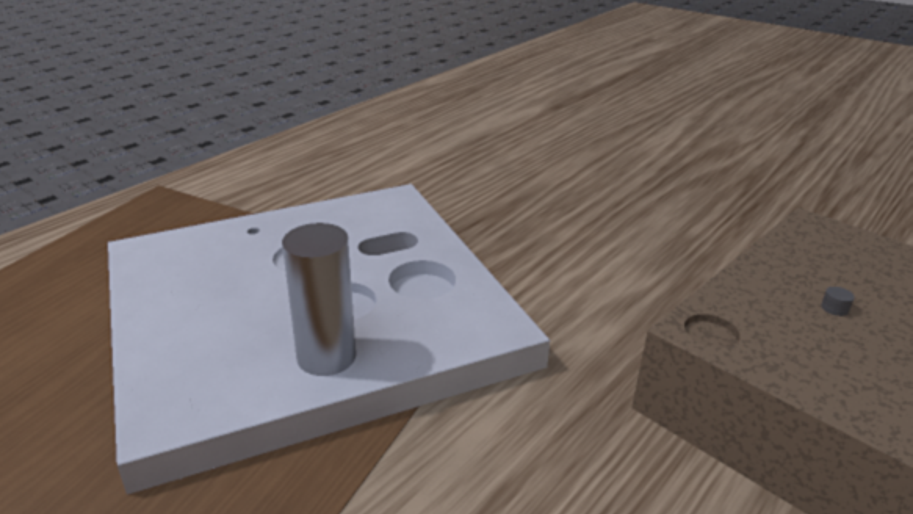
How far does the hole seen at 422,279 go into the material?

1.0 cm

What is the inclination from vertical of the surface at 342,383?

90°

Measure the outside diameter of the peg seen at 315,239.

3.0 cm

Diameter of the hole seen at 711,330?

2.4 cm

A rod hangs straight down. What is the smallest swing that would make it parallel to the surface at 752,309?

90°

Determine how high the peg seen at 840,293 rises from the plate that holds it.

0.9 cm

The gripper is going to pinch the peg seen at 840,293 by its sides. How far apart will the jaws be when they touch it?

1.2 cm

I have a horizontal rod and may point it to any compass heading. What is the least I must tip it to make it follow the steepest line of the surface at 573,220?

0°

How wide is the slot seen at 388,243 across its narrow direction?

2.2 cm

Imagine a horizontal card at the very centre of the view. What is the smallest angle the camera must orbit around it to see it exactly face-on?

57°

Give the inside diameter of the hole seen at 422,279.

4.0 cm

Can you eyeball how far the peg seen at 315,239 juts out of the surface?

7.0 cm

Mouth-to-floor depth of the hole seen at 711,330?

0.5 cm

